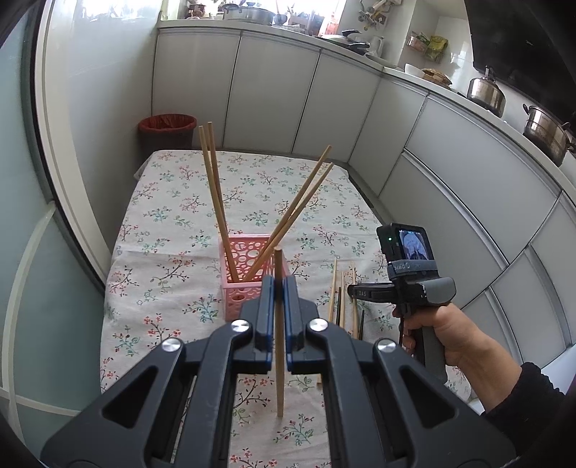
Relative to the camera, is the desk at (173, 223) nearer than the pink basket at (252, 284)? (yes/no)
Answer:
No.
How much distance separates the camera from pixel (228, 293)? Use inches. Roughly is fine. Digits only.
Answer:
9
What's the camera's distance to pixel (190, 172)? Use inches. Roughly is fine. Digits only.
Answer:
20
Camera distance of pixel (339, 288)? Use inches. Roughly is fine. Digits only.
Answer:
14
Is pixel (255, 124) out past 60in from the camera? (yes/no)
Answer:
No.
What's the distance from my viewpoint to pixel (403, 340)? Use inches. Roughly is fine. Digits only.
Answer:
9
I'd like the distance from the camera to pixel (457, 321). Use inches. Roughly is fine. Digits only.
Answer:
7
